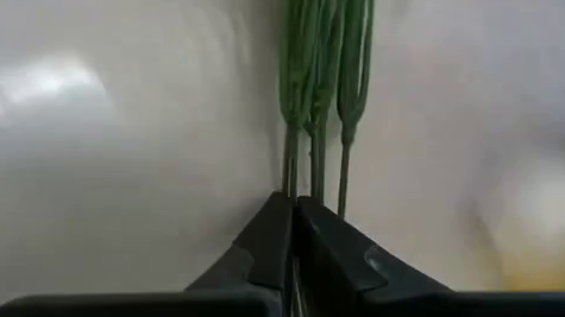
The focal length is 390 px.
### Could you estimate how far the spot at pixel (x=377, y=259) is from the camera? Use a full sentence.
By my estimate, the spot at pixel (x=377, y=259) is 71 mm from the camera.

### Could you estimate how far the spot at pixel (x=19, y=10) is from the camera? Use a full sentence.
By my estimate, the spot at pixel (x=19, y=10) is 79 mm from the camera.

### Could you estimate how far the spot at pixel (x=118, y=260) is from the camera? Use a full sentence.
By my estimate, the spot at pixel (x=118, y=260) is 90 mm from the camera.

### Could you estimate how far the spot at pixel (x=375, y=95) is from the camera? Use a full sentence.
By my estimate, the spot at pixel (x=375, y=95) is 137 mm from the camera.

